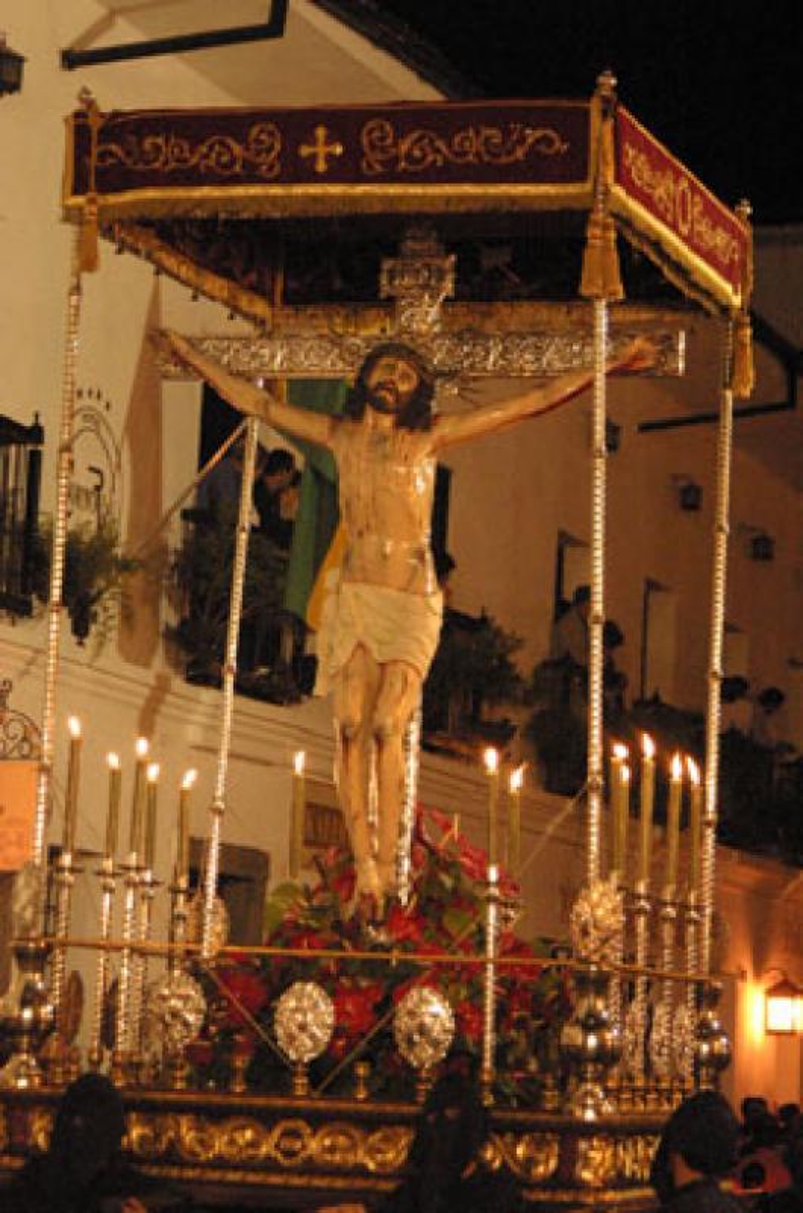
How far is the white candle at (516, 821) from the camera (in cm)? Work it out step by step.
Endpoints: (516, 765), (516, 878)
Real size ≈ 40.3 cm
Apparent size = 878 - 765 = 113 px
Focal length ≈ 3340 px
Distance = focal length * real size / apparent size = 3340 * 40.3 / 113 = 1191.2 cm
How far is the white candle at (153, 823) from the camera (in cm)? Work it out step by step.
Endpoints: (154, 762), (148, 870)
Real size ≈ 38.4 cm
Apparent size = sqrt((154 - 148)^2 + (870 - 762)^2) = 108 px
Distance = focal length * real size / apparent size = 3340 * 38.4 / 108 = 1187.6 cm
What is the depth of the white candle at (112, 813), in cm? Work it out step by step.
Endpoints: (115, 753), (111, 861)
Real size ≈ 37.7 cm
Apparent size = sqrt((115 - 111)^2 + (861 - 753)^2) = 108 px
Distance = focal length * real size / apparent size = 3340 * 37.7 / 108 = 1165.9 cm
